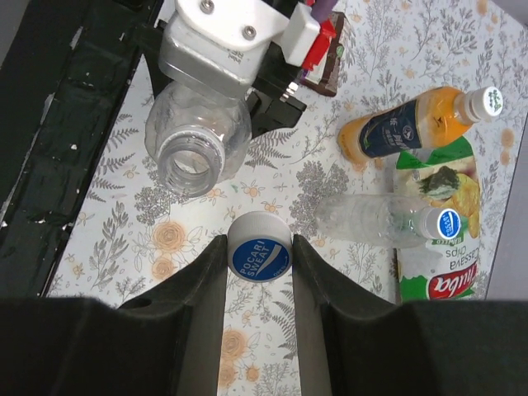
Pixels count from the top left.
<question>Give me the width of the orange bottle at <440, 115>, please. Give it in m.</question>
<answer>0.06</answer>
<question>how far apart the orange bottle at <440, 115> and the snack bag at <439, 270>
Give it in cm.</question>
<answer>24</answer>
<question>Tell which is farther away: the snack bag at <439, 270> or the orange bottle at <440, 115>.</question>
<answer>snack bag</answer>
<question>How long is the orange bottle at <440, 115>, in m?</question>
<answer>0.21</answer>
